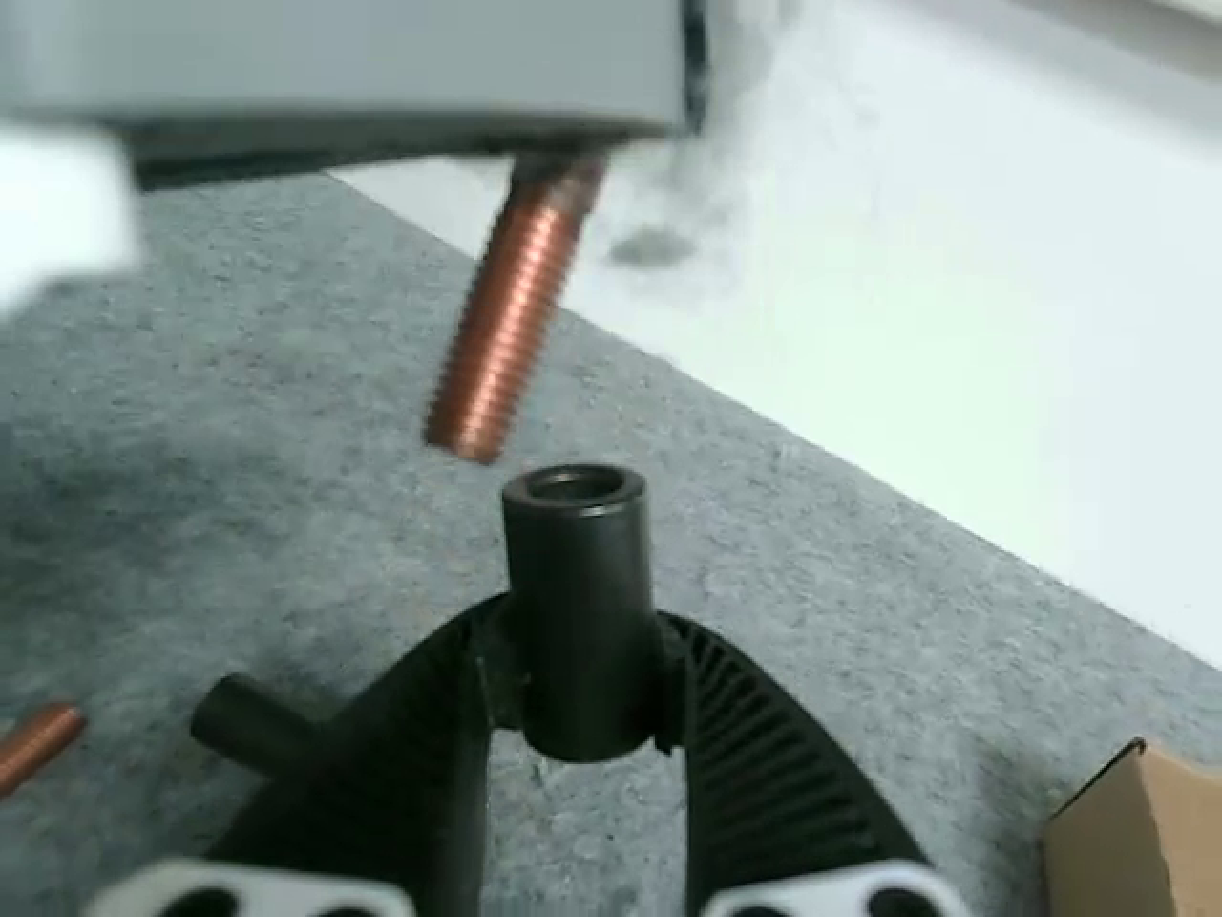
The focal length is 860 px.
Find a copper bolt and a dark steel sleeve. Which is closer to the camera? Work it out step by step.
Copper bolt: pixel (527, 256), depth ≈ 8.8 cm
Dark steel sleeve: pixel (583, 621), depth ≈ 10.9 cm
Compare the depths: 8.8 < 10.9
Answer: copper bolt
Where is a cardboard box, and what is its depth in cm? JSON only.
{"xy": [1135, 841], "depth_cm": 23.2}
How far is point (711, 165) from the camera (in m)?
0.435
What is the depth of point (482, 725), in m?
0.104
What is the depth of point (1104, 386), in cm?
39.3
